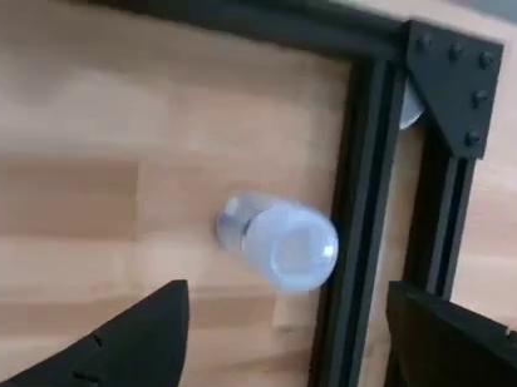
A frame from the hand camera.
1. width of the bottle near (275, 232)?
3.0cm
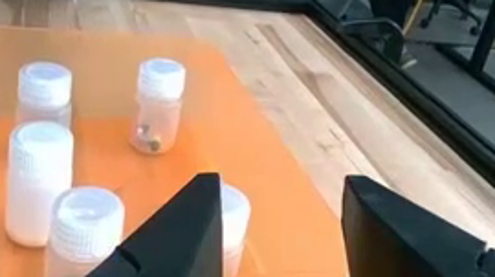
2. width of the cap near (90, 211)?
3.0cm
